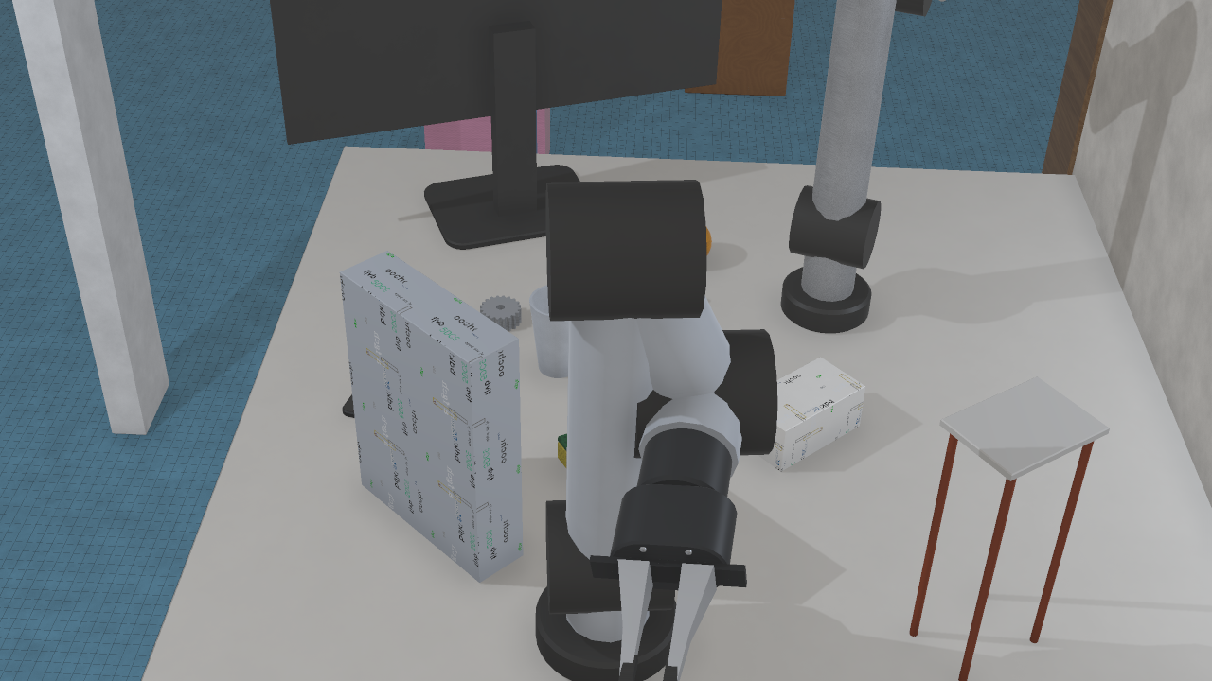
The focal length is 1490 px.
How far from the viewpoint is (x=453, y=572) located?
1512 mm

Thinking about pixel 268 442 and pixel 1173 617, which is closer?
pixel 1173 617

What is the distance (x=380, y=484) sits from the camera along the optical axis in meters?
1.58

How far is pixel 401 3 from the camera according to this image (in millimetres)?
1847

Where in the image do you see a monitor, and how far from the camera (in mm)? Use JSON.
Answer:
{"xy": [482, 75], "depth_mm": 1941}

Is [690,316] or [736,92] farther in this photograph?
[736,92]

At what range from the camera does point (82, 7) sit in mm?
2558

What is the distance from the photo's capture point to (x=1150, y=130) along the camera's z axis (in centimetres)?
186.0

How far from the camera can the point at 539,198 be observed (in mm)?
2084

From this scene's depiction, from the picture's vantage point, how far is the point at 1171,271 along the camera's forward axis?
1765 millimetres

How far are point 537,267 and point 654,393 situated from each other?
2.611 feet

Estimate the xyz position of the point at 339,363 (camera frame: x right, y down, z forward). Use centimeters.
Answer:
(-31.9, 2.8, 178.7)

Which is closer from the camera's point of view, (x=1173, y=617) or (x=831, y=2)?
(x=1173, y=617)

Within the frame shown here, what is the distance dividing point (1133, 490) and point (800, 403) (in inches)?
14.75

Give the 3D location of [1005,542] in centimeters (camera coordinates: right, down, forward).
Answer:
(41.8, 21.1, 156.2)

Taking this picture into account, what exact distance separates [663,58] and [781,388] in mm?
568

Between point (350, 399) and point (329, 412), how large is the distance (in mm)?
29

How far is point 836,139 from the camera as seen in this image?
172.6 cm
